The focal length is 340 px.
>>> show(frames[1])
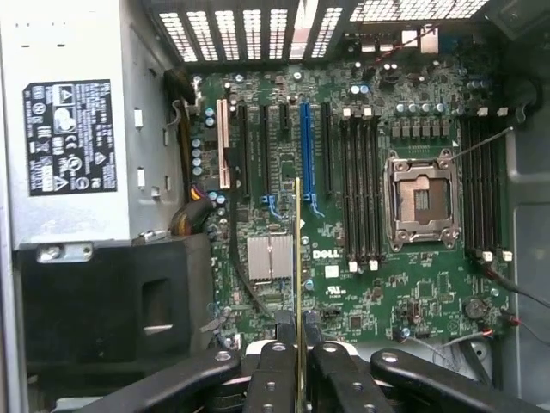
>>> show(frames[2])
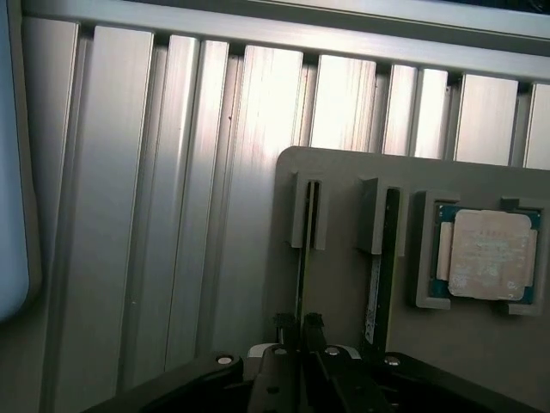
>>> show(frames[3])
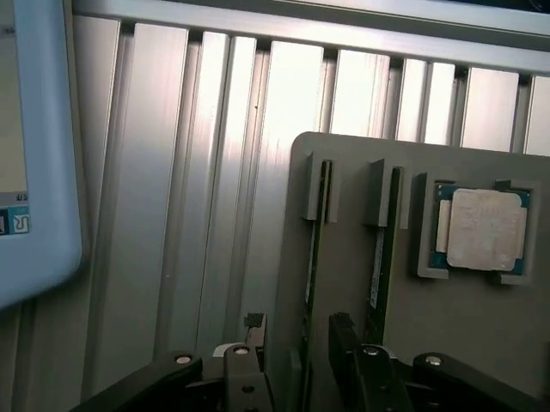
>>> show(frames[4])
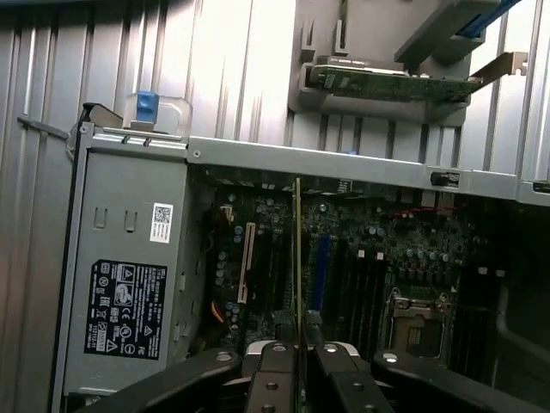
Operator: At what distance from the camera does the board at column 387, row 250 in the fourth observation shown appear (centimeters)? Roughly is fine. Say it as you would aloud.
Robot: thirty-eight centimetres
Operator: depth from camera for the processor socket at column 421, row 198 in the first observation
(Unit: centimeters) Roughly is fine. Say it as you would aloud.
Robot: thirty-four centimetres
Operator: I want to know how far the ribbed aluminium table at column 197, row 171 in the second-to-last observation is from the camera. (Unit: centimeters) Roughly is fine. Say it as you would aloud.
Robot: twenty centimetres
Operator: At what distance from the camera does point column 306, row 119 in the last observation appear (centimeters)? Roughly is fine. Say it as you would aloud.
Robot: thirty-nine centimetres
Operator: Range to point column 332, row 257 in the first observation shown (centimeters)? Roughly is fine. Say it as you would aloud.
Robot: thirty-four centimetres
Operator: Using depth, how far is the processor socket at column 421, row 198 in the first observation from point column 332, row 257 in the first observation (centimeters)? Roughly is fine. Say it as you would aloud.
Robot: eleven centimetres
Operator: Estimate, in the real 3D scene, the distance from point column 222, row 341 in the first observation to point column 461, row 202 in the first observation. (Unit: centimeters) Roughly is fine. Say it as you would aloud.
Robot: twenty-eight centimetres
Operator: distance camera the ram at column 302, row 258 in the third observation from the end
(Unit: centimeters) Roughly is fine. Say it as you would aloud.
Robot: sixteen centimetres
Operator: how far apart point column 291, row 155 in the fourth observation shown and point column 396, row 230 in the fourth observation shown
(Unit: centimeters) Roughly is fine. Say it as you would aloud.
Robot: twenty-one centimetres
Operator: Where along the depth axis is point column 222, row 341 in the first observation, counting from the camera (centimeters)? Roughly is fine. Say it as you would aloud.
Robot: thirty-four centimetres
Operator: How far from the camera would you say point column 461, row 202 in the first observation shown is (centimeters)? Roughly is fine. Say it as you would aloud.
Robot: thirty-five centimetres
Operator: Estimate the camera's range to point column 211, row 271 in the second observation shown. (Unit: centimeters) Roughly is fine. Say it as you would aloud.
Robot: eighteen centimetres
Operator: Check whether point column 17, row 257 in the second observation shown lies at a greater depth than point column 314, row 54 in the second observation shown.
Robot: no
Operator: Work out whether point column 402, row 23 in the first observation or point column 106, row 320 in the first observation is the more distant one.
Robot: point column 402, row 23 in the first observation
